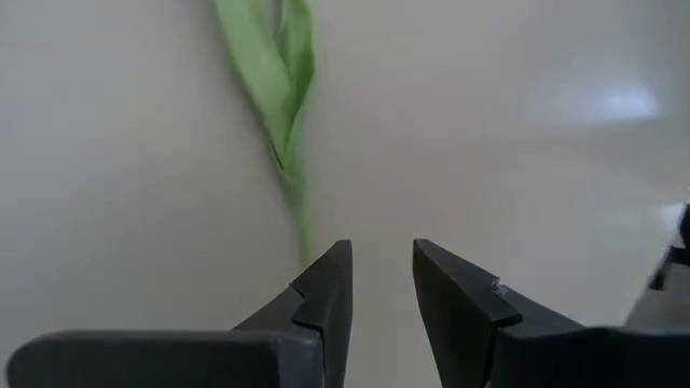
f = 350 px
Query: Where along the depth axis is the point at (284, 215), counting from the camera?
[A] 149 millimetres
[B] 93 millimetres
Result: [A]
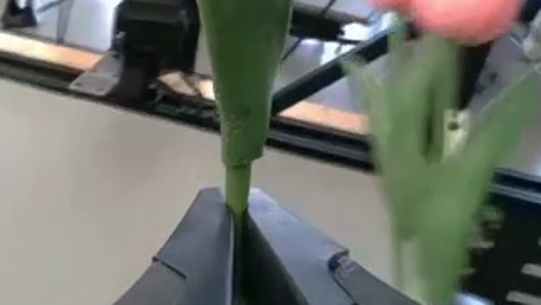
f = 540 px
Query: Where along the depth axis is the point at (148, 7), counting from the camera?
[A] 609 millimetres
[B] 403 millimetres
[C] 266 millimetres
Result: [A]
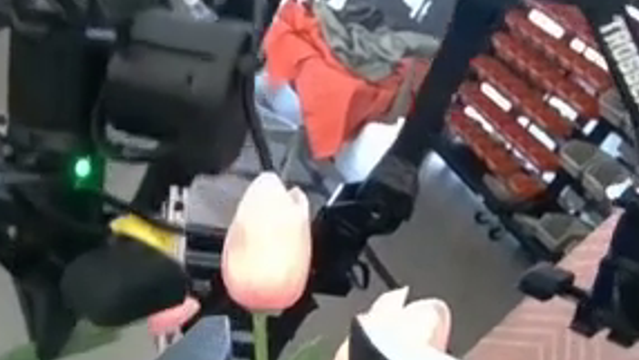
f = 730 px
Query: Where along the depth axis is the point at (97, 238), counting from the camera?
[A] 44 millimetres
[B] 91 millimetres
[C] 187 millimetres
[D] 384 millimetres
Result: [D]
